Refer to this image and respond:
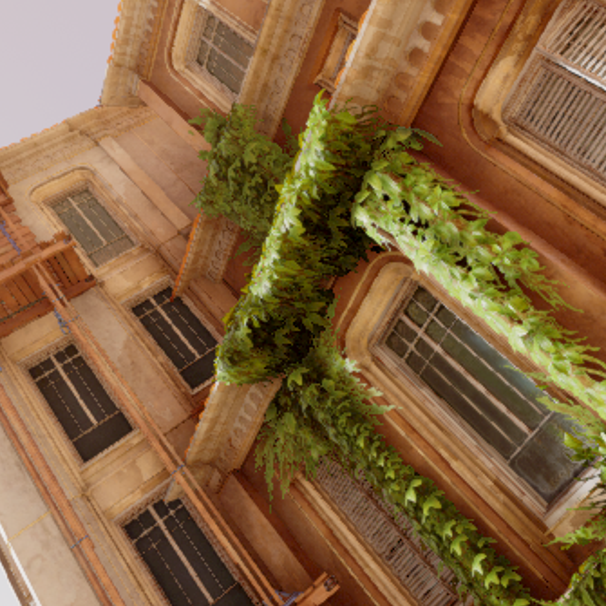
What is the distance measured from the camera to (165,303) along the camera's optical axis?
12446mm

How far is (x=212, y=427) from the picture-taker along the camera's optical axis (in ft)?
27.2

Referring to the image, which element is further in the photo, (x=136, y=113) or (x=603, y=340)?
(x=136, y=113)

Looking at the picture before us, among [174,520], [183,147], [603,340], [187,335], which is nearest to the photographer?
[603,340]

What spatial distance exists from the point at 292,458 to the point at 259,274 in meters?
2.70

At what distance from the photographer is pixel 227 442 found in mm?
8516

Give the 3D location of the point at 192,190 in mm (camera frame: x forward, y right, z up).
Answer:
(13731, -2555, 2629)

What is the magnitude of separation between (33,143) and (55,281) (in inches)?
192

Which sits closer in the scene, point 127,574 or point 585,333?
point 585,333

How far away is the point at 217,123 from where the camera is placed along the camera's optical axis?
10629 millimetres

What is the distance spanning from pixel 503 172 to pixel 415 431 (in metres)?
2.95

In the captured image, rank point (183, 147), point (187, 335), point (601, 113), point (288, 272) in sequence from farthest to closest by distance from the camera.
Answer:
point (183, 147) > point (187, 335) > point (288, 272) > point (601, 113)

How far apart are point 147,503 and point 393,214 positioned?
7.14 m

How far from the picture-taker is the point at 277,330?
696 centimetres

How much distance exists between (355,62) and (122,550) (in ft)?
26.4

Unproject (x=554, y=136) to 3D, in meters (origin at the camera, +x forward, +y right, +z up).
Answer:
(5.02, 2.23, 1.48)

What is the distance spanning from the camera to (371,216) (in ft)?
18.6

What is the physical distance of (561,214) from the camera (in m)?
4.83

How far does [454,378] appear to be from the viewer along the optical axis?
637cm

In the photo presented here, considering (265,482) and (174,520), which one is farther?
(174,520)

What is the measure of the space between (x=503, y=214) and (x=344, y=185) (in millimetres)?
1590

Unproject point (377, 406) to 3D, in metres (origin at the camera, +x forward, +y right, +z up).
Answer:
(6.58, 0.86, -1.18)

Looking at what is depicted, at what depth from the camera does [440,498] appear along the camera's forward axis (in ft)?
20.2
